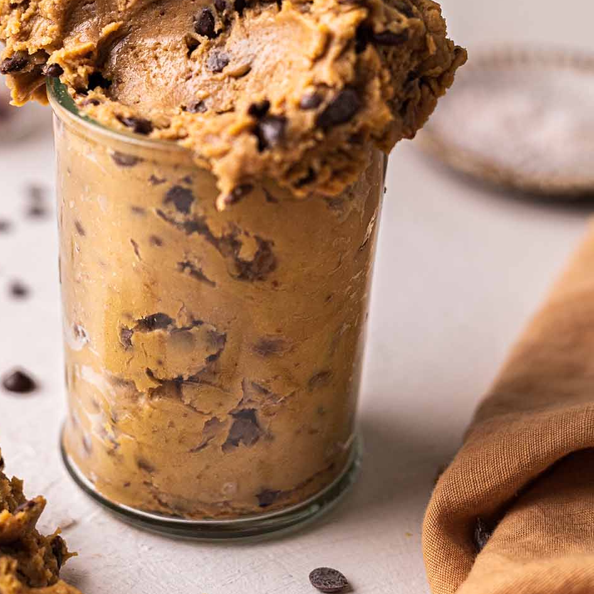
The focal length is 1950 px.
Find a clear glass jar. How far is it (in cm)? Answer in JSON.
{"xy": [207, 336], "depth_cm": 46.1}
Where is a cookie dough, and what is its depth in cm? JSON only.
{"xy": [226, 21], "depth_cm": 45.3}
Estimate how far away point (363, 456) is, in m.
0.524
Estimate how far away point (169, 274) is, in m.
0.455
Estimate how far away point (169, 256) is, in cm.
45.3
